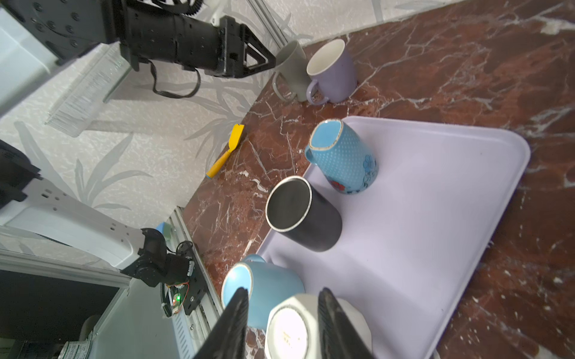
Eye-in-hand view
Q1. If the photo is revealed on screen with an upward wipe, which of the black mug @ <302, 216> or the lavender mug @ <330, 69> shows up first?
A1. The black mug.

Q2. Suppose a toy car drives from the lilac tray @ <420, 223> straight to the photo's left side. Does it have to cross the middle of the photo?
A2. Yes.

Q3. If the robot turns its camera a little to the right, does the lilac tray @ <420, 223> move toward the middle of the view?
A3. Yes.

